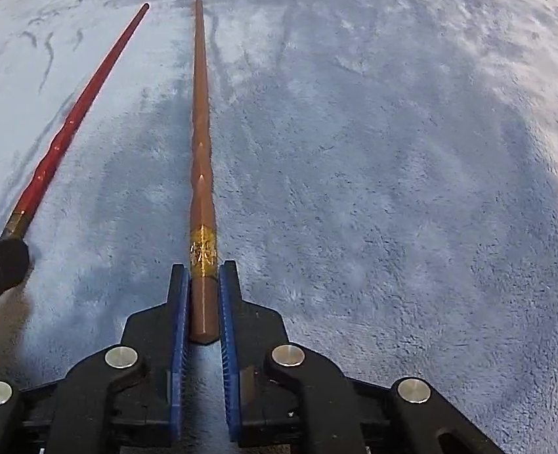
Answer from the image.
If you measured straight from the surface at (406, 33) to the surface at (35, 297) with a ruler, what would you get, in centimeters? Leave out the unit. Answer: 22.6
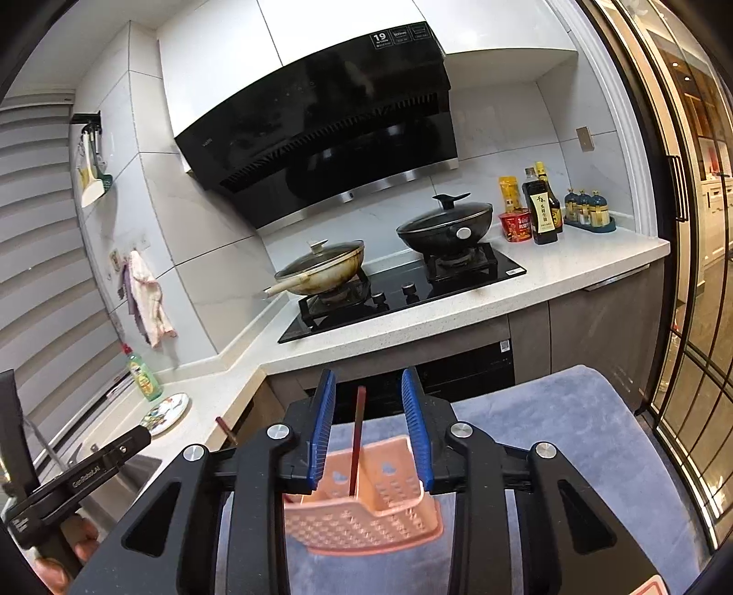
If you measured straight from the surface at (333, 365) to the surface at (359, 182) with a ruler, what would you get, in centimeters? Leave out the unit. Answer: 69.9
